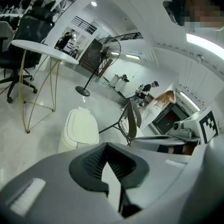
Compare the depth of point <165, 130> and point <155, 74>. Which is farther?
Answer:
point <165, 130>
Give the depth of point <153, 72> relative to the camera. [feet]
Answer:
9
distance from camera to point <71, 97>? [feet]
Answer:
4
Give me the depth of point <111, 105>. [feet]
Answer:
7
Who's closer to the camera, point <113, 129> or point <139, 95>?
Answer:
point <113, 129>
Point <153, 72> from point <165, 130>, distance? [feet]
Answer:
14
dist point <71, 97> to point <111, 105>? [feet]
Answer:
5
